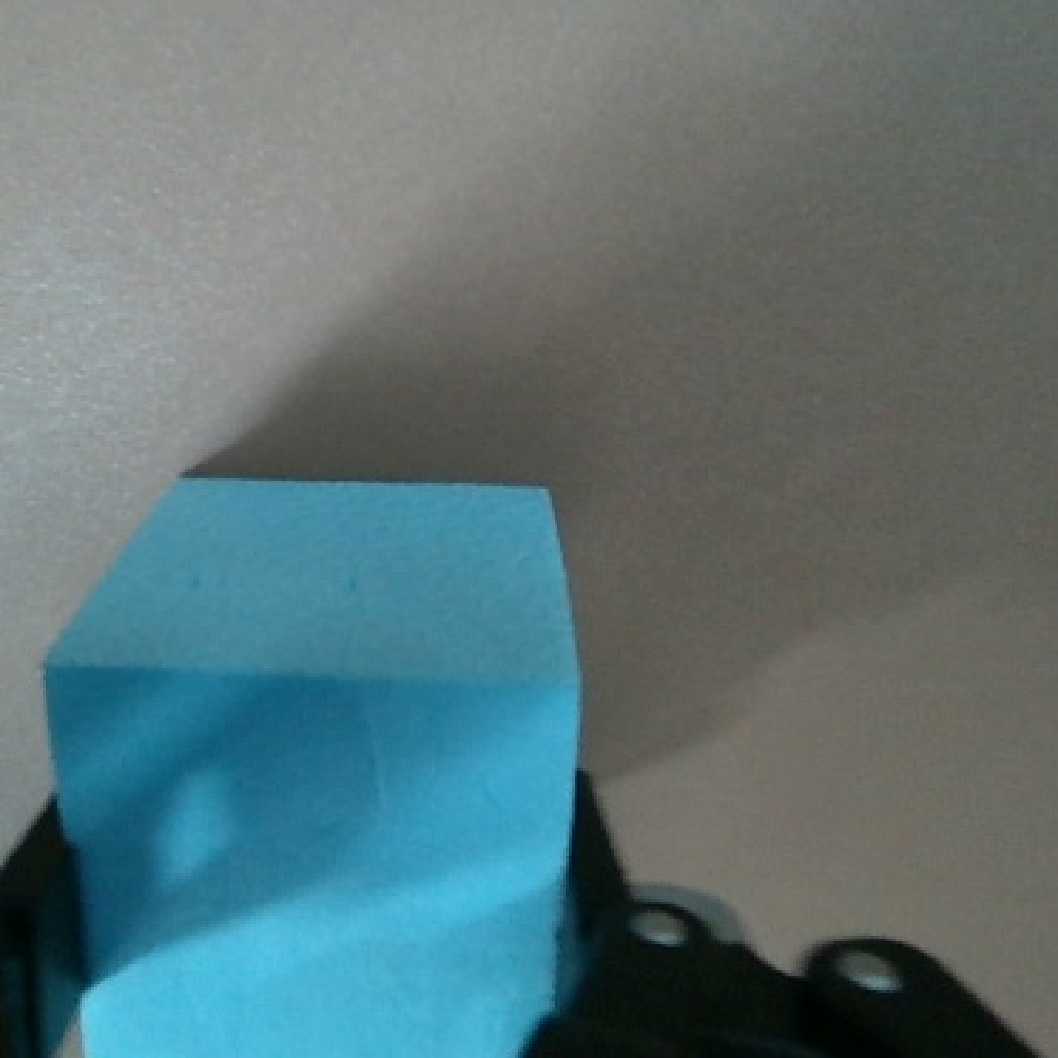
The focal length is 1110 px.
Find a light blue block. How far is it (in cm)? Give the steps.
Pixel: (317, 678)
Edge pixels: (57, 784), (569, 798)
Apparent size = sqrt((569 - 57)^2 + (798 - 784)^2) = 512 px
Actual size ≈ 5.8 cm
Distance = focal length * actual size / apparent size = 1110 * 5.8 / 512 = 12.6 cm
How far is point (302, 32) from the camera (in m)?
0.153
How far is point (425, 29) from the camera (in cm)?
15.2
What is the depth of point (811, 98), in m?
0.151
